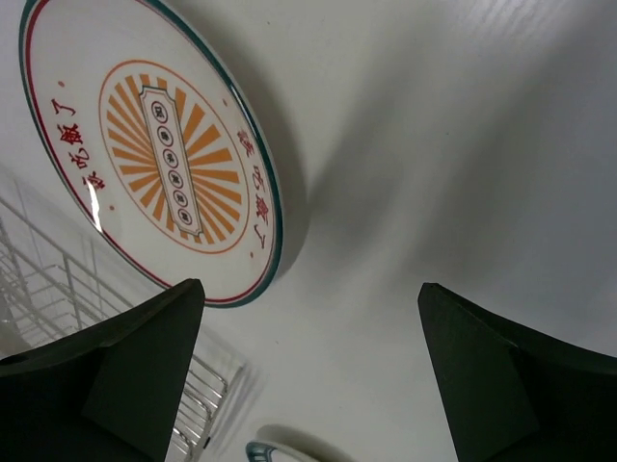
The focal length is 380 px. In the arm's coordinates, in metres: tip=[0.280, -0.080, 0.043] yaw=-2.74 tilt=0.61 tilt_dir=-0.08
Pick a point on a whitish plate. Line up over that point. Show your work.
Whitish plate: pixel (152, 139)
Going straight down, the gripper lands at: (366, 228)
Offset right in the image ≈ -0.138 m
Offset up in the image ≈ 0.024 m
Image right, in the arm's axes = (cos(yaw), sin(yaw)) = (cos(-2.74), sin(-2.74)) = (-0.920, -0.391)
Image up, in the arm's axes = (-sin(yaw), cos(yaw)) = (0.391, -0.920)
Move = offset right × image right + offset up × image up = -0.138 × (-0.920, -0.391) + 0.024 × (0.391, -0.920) = (0.136, 0.032) m
Target = tip + move = (0.280, -0.080) + (0.136, 0.032) = (0.416, -0.048) m
Length of the move = √(0.136² + 0.032²) = 0.140 m
Lined up before moving (within 0.02 m)? 0.140 ≥ 0.02, so no
